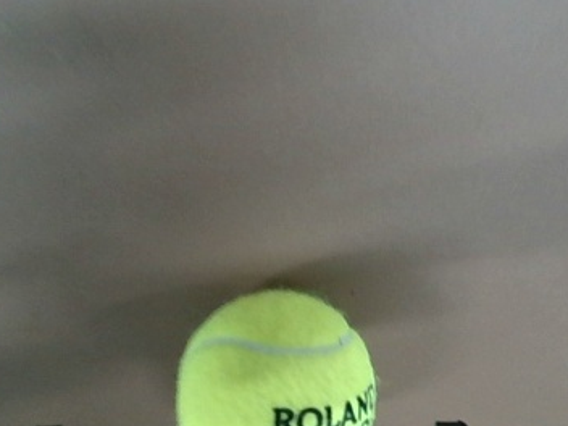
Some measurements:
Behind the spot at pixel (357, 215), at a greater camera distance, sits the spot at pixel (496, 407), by 0.04 meters.
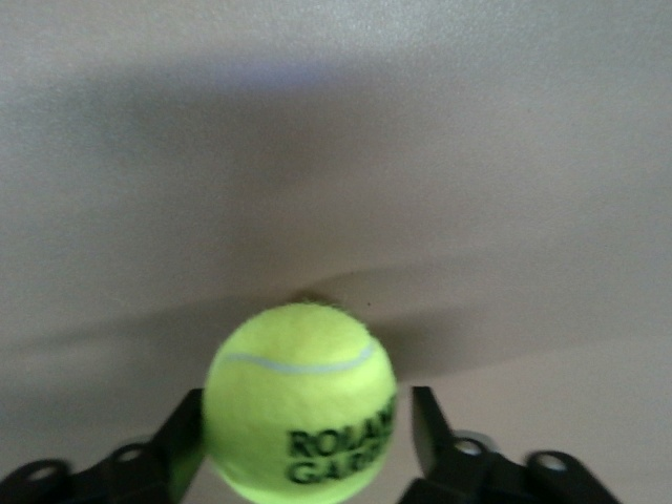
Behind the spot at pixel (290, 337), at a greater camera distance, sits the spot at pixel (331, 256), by 0.03 meters.
